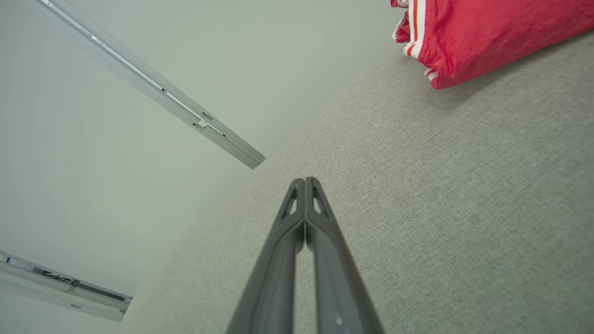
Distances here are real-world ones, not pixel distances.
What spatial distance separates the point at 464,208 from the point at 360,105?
0.679ft

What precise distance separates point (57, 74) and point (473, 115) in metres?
0.964

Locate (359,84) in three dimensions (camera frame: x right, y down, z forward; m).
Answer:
(0.107, -0.135, 0.379)

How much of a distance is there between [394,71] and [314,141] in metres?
0.151

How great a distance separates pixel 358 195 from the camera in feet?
0.755

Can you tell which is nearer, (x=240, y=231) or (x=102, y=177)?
(x=240, y=231)

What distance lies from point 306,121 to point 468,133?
0.302m

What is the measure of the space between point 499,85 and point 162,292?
0.614 m

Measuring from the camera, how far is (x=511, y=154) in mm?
156

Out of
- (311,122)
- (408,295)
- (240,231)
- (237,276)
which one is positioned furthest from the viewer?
(311,122)

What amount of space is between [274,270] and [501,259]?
0.145 meters

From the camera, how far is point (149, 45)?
2.051 ft

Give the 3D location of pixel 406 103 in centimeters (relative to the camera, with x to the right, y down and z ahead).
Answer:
(12.8, -7.1, 26.0)

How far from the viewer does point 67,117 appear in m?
0.688

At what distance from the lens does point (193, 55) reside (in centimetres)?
65.6

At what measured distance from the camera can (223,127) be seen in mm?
781

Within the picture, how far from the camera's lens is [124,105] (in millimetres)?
699

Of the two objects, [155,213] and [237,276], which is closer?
[237,276]

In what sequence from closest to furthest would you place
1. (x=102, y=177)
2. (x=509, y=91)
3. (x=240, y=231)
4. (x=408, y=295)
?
(x=408, y=295) → (x=509, y=91) → (x=240, y=231) → (x=102, y=177)

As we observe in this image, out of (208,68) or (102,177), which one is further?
(102,177)

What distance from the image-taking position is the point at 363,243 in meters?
0.197

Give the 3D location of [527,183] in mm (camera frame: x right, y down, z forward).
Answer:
(148, 11, 140)

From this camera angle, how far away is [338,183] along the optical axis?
0.261 metres
